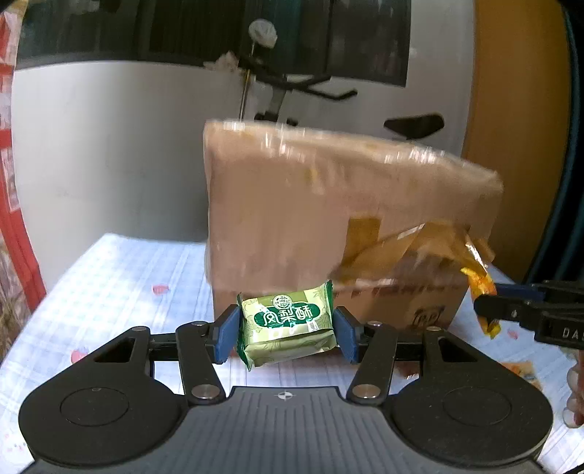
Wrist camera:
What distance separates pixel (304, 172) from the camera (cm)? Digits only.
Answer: 19
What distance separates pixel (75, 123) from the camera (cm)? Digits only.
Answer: 69
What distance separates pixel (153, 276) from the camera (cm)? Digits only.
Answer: 39
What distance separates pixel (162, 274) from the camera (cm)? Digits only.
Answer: 40
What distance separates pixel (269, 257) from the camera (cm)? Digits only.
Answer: 22
